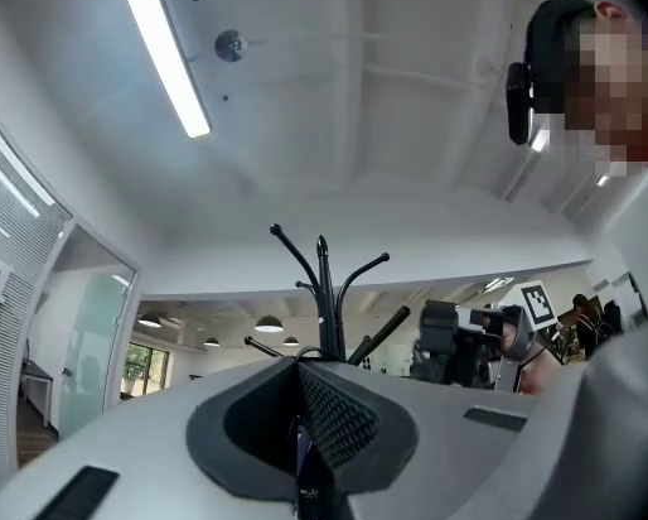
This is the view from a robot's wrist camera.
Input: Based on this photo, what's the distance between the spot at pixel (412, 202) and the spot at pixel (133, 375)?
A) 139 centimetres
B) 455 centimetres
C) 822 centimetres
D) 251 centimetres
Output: C
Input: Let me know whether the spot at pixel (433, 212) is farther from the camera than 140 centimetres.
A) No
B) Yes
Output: B
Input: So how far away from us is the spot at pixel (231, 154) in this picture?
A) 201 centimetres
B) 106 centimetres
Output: A
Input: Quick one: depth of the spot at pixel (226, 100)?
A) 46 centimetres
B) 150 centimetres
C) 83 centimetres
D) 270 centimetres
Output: B
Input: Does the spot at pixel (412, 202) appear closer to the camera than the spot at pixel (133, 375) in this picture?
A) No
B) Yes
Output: B
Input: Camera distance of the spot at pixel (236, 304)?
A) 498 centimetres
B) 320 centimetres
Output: A
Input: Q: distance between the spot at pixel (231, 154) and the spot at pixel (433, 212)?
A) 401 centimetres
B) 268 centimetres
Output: B
